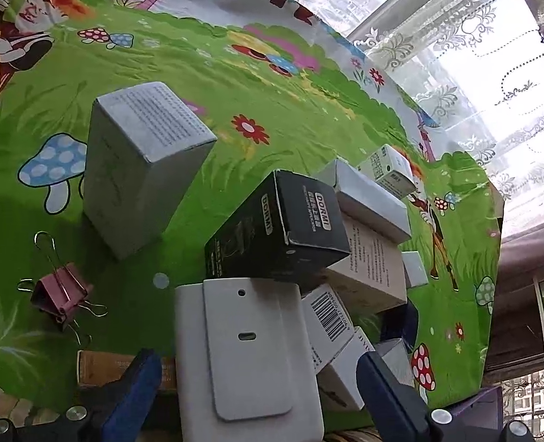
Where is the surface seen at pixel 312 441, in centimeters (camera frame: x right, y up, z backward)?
(1.9, -9.1, -9.9)

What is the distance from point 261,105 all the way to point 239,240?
0.21 m

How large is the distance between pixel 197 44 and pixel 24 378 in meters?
0.36

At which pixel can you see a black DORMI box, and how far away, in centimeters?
(282, 228), 12.0 centimeters

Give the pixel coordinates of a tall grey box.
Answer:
(137,160)

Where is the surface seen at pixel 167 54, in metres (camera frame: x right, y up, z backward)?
(-0.106, 0.182, -0.270)

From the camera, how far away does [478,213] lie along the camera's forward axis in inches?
18.85

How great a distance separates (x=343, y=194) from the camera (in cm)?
19.4

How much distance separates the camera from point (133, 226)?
12.6 centimetres

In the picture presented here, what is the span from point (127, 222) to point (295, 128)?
24.4cm

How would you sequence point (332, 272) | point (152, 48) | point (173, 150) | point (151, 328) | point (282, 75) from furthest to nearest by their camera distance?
point (282, 75) > point (152, 48) > point (332, 272) > point (151, 328) > point (173, 150)

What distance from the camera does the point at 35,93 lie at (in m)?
0.17

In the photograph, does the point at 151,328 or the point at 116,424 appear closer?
the point at 116,424

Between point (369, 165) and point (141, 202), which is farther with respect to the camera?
point (369, 165)

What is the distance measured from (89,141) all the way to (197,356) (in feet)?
0.34

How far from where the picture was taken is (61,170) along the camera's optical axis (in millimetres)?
153

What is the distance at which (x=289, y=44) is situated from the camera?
450 mm

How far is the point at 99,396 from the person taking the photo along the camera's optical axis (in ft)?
0.22

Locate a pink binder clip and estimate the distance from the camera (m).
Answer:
(62, 293), 0.108 m

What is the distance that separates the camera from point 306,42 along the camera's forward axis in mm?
472
